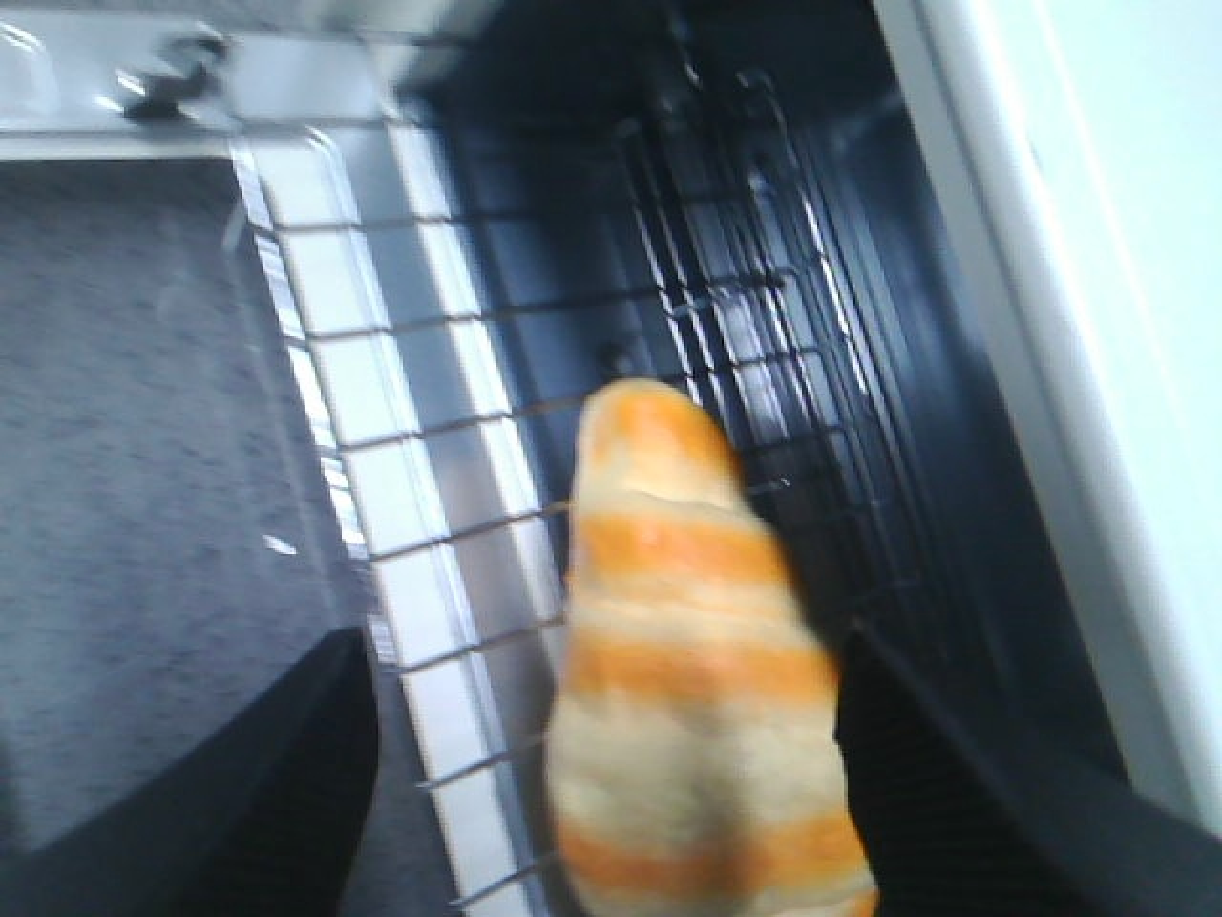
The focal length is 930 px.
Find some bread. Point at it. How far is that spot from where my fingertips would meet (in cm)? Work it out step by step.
Where the fingertips would meet: at (624, 692), depth: about 11.7 cm
Bread: at (694, 759), depth: about 17.3 cm
Forward = object depth - fingertip depth = 17.3 - 11.7 = 5.6 cm
Right of the fingertips: about 1.3 cm
Down from the fingertips: about 2.7 cm
Distance = sqrt(forward^2 + right^2 + down^2) = sqrt(5.6^2 + 1.3^2 + 2.7^2) = 6.4 cm
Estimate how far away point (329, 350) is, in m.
0.228
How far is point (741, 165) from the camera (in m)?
0.308
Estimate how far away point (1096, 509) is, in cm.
12.3
